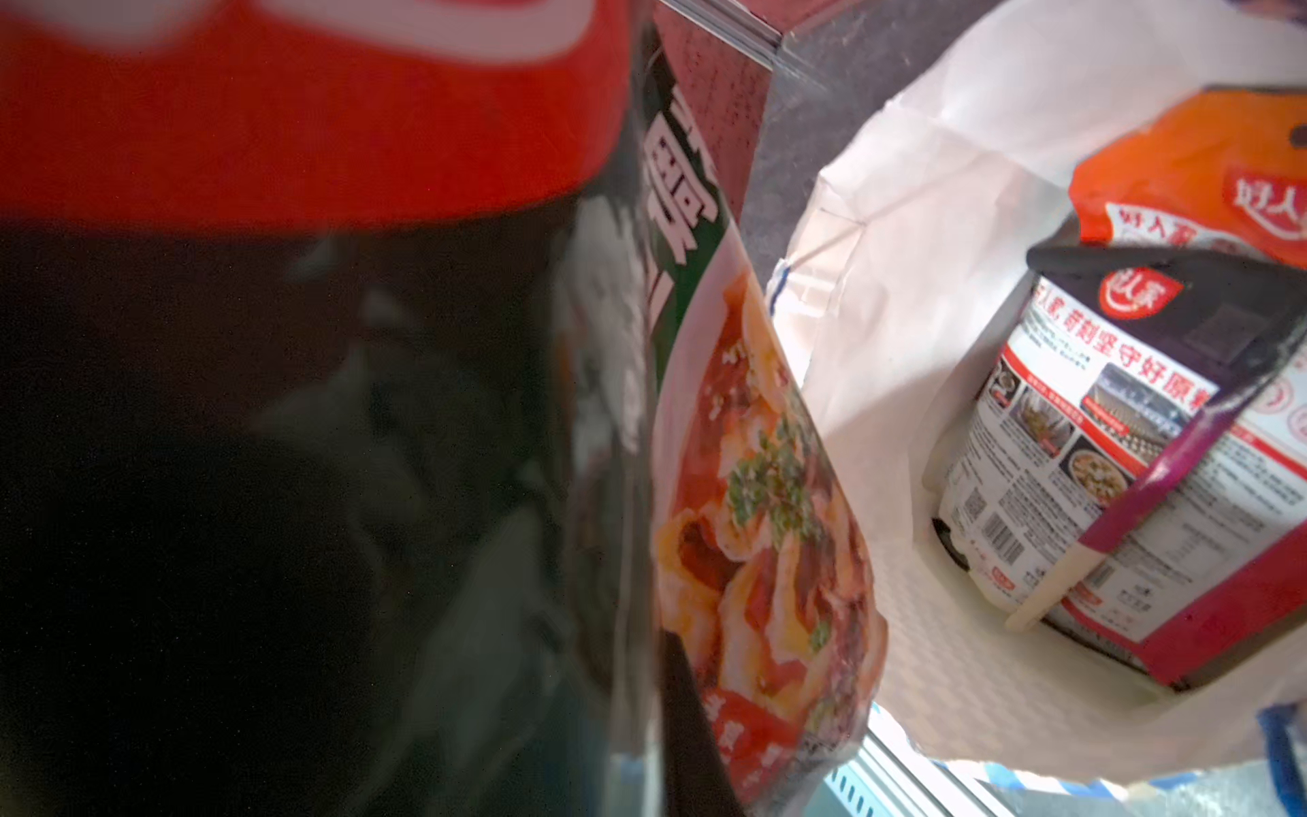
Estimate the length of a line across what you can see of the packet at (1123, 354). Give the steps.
Real size ≈ 28.7 cm
Edge pixels: (1123, 139), (1123, 661)
Size in the image = 661 − 139 = 522 px
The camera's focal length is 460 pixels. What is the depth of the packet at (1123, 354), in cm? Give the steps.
Depth = focal length × real size ÷ size in the image = 460 × 28.7 ÷ 522 = 25.3 cm
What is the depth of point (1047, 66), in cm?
19.5
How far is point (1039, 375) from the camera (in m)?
0.302
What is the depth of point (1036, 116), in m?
0.223
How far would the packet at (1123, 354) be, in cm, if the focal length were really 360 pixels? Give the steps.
Depth = focal length × real size ÷ size in the image = 360 × 28.7 ÷ 522 = 19.8 cm
